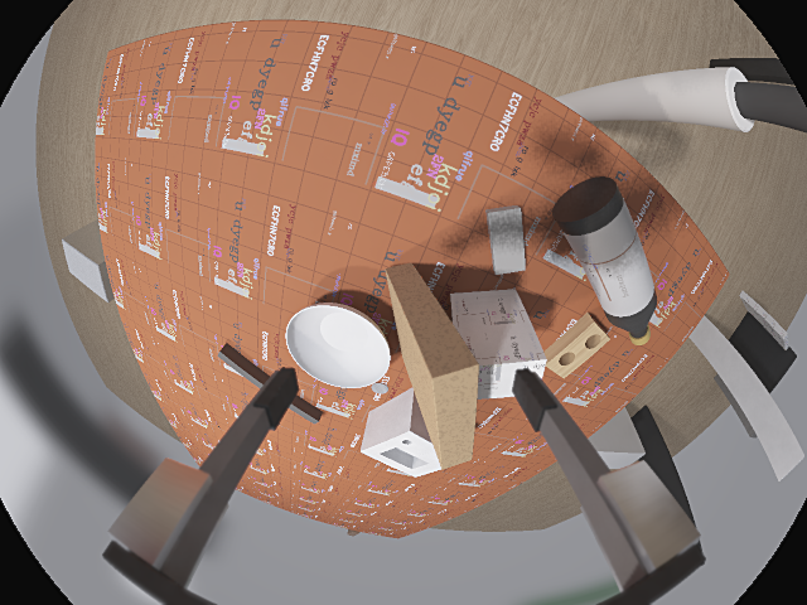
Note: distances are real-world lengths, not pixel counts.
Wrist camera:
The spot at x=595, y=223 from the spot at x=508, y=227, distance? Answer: 8.4 cm.
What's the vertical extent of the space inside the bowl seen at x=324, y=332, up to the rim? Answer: 3.5 cm.
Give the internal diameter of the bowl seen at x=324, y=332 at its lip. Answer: 12.4 cm.
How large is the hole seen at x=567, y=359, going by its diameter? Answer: 2.4 cm.
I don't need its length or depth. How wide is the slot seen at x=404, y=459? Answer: 3.8 cm.
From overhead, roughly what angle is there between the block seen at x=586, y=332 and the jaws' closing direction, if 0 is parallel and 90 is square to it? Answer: 57 deg.
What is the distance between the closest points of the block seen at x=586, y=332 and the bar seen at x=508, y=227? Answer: 11.6 cm.
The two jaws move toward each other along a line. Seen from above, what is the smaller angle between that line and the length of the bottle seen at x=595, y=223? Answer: 46 deg.
